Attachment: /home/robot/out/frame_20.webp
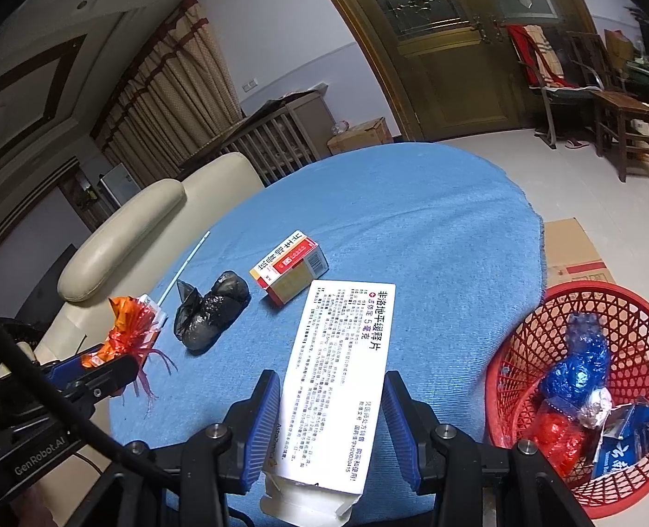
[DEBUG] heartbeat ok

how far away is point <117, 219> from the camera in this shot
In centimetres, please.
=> about 67.6 cm
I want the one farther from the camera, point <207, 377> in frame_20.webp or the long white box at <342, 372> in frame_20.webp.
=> point <207, 377> in frame_20.webp
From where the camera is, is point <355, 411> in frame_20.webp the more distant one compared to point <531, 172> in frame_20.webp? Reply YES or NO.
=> NO
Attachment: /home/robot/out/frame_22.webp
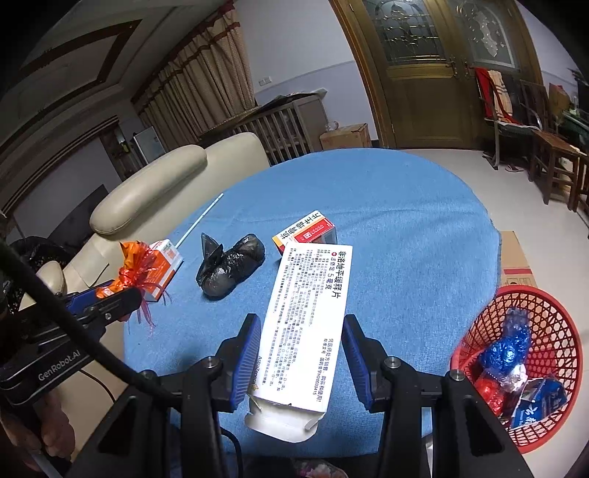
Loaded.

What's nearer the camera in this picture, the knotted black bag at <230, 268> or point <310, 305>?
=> point <310, 305>
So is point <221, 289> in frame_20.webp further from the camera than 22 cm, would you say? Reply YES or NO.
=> YES
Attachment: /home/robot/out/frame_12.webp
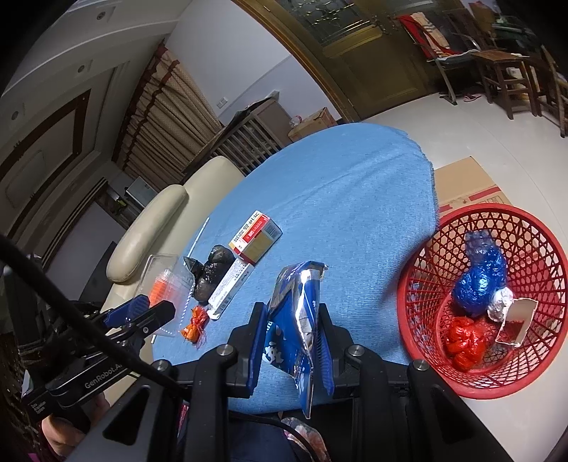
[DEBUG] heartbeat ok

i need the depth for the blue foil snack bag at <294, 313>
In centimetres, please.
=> about 9.8 cm
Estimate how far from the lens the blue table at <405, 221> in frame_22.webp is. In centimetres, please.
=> about 33.3 cm
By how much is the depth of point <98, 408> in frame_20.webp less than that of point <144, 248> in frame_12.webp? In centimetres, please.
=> 21.3 cm
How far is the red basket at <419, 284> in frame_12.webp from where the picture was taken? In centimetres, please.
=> about 25.1 cm
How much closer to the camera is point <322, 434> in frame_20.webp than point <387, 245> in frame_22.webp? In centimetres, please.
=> 21.1 cm
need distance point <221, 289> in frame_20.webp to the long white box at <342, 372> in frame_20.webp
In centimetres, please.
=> about 29.0 cm
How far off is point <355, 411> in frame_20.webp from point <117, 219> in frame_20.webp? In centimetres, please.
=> about 87.1 cm
